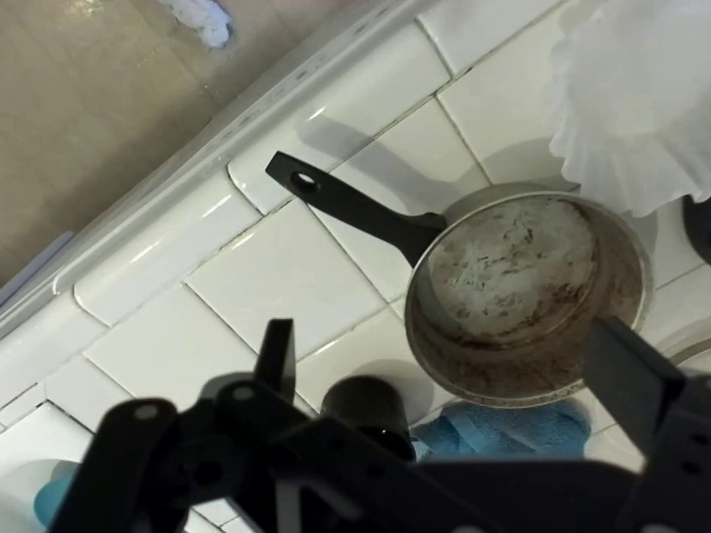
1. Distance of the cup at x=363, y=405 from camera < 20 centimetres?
No
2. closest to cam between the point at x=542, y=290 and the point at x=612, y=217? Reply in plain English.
The point at x=612, y=217 sits closer.
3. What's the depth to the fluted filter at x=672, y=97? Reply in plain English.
Roughly 35.0 centimetres from the viewpoint.
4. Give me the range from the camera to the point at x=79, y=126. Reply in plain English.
The depth is 126.8 centimetres.
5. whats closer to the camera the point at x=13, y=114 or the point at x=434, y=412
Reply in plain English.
Pretty sure it's the point at x=434, y=412.
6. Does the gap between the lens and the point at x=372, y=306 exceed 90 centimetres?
No
